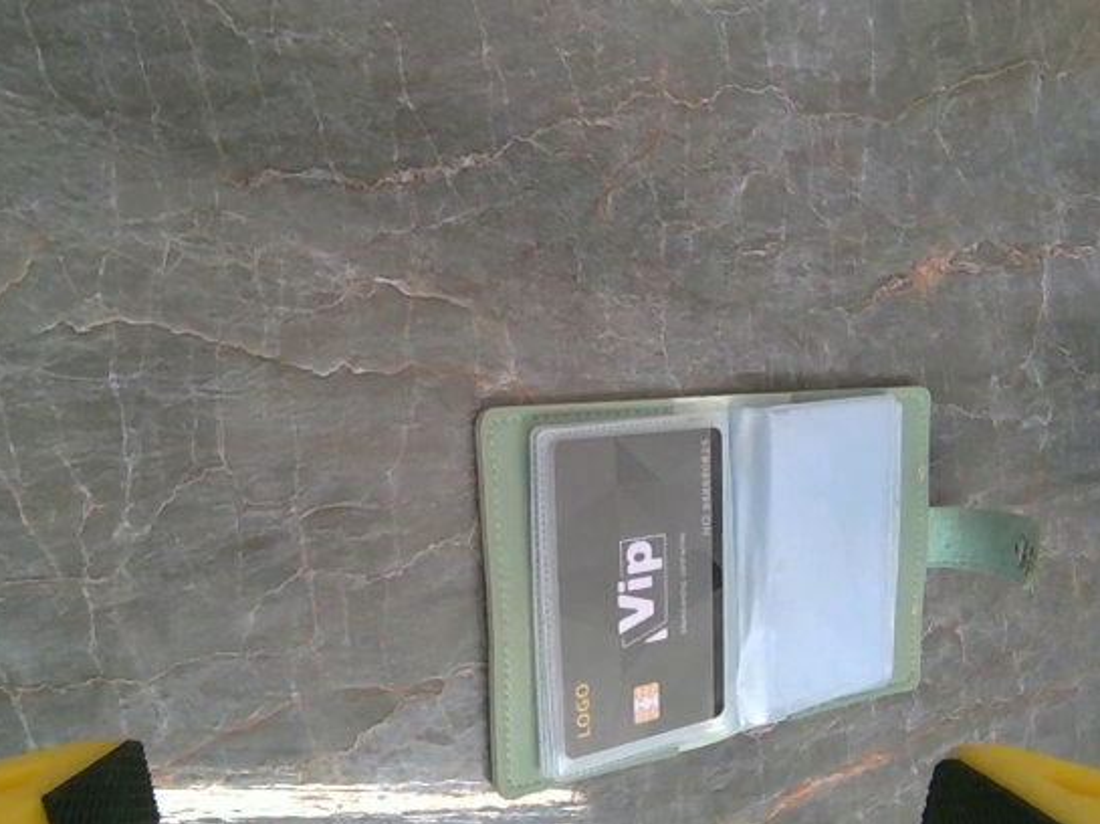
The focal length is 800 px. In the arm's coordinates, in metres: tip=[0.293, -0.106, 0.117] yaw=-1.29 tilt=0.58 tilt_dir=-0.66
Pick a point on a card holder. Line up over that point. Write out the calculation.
Card holder: pixel (511, 606)
Where the gripper would land: (331, 585)
Error right in the picture ≈ 0.046 m
Error up in the picture ≈ -0.011 m
Picture right, in the arm's axes = (cos(yaw), sin(yaw)) = (cos(-1.29), sin(-1.29)) = (0.277, -0.961)
Picture up, in the arm's axes = (-sin(yaw), cos(yaw)) = (0.961, 0.277)
Move = error right × picture right + error up × picture up = 0.046 × (0.277, -0.961) + (-0.011) × (0.961, 0.277) = (0.002, -0.047) m
Goal = tip + move = (0.293, -0.106) + (0.002, -0.047) = (0.295, -0.153) m
Distance to move = √(0.002² + (-0.047)²) = 0.047 m
Lined up before moving (within 0.02 m)? 0.047 ≥ 0.02, so no
